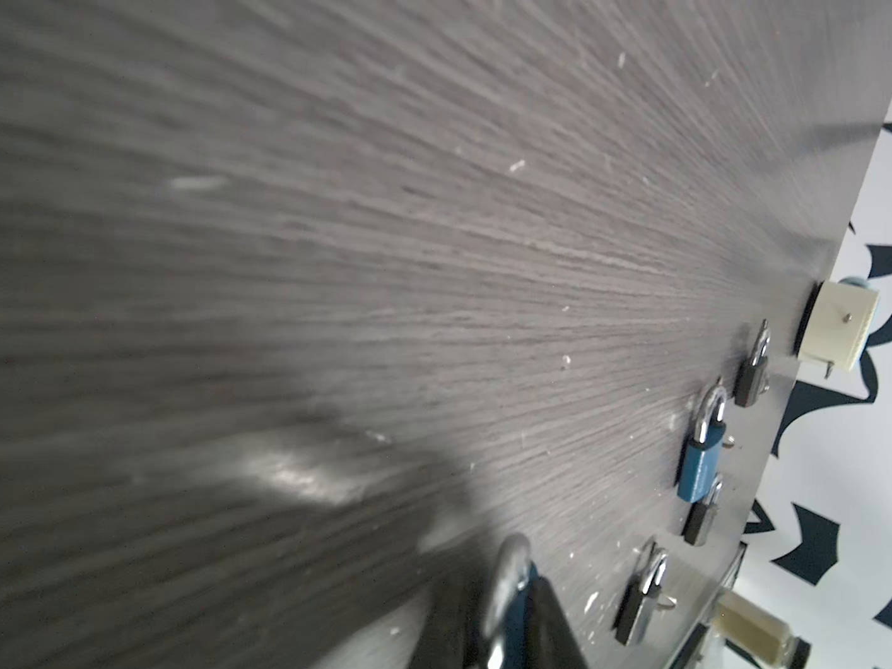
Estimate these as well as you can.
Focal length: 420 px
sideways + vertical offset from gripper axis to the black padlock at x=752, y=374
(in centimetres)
right: 17.9, down: 4.8
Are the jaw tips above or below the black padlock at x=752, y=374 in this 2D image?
below
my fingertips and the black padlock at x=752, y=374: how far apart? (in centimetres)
26.5
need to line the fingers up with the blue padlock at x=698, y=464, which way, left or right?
right
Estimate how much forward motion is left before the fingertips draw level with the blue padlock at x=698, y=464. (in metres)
0.124
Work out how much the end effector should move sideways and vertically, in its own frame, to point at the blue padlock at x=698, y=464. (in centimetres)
right: 11.6, down: 6.5
